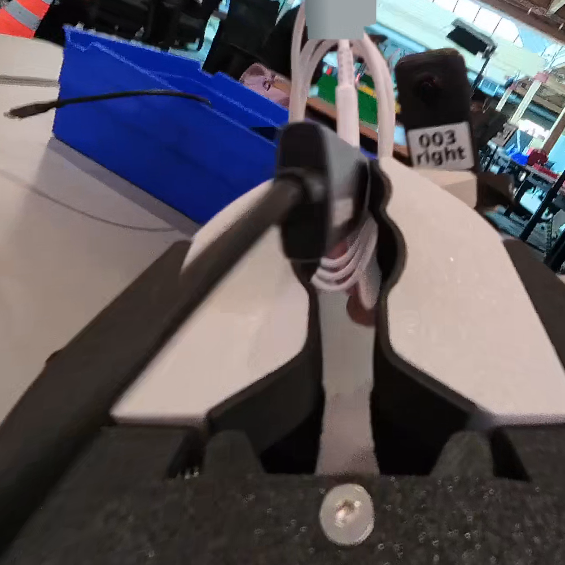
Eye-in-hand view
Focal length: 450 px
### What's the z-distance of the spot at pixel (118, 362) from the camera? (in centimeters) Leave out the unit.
7.8

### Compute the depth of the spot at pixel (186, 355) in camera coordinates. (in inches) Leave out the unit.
3.0

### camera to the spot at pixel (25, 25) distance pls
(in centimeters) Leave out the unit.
176.9

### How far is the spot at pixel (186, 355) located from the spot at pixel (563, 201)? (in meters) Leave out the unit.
4.016

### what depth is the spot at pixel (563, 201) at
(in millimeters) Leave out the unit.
3312

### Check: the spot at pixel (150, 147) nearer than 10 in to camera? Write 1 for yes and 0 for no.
0

